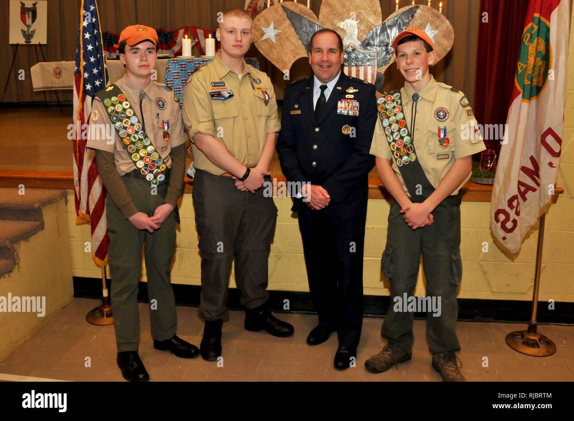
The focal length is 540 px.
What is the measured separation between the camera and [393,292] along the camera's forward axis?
8.94 ft

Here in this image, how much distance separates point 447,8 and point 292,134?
543 cm

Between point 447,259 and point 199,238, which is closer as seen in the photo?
point 447,259

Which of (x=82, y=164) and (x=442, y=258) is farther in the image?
(x=82, y=164)

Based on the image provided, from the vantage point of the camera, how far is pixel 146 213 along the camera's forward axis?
8.95 feet

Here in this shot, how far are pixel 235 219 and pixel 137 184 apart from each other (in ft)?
1.76

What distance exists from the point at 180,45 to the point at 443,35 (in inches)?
211

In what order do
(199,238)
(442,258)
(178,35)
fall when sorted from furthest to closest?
(178,35)
(199,238)
(442,258)

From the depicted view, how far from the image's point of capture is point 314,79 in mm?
2807

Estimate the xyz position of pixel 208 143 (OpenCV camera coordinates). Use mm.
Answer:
(-395, -334, 2693)

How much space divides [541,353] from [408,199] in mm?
1262

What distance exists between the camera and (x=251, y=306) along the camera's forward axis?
316 centimetres

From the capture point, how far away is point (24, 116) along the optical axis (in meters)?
8.28

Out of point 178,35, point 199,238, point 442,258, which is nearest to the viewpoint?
point 442,258

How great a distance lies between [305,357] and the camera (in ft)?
9.77

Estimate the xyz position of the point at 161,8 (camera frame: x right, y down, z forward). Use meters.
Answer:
(-2.07, -3.33, 8.86)

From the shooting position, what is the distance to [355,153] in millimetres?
2723

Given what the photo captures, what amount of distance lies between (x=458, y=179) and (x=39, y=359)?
2416mm

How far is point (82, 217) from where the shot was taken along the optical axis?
337 cm

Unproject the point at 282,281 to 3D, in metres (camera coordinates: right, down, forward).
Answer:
(-0.03, 0.48, 3.60)

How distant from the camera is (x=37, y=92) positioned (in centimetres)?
958

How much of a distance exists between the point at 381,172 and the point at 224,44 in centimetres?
101

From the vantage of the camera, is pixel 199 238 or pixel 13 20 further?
pixel 13 20
